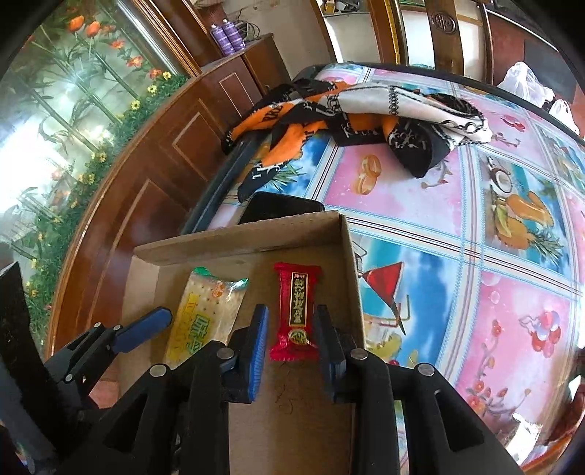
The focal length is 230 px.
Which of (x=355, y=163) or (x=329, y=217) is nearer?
(x=329, y=217)

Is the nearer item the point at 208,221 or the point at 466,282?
the point at 466,282

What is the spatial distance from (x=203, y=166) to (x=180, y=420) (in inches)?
44.20

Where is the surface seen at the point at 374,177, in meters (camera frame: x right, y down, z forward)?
(0.081, -0.070, 0.193)

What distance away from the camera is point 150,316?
147 mm

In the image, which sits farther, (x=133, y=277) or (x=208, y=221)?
(x=208, y=221)

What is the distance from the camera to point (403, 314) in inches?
5.50

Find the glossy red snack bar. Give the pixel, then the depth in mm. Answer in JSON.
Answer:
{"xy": [297, 310], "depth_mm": 140}

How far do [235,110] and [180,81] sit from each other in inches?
14.92

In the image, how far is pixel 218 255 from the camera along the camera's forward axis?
0.621 feet

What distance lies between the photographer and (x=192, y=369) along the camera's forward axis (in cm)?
6.9

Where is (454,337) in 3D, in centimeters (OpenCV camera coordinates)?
(11.7, 6.0, 11.8)

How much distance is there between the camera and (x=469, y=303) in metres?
0.12

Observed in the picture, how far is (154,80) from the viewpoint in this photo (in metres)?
0.65

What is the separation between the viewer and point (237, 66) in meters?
0.84

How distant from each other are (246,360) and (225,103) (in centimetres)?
127.2

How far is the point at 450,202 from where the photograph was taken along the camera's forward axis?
156 mm

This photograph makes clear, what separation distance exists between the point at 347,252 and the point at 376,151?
14.0cm
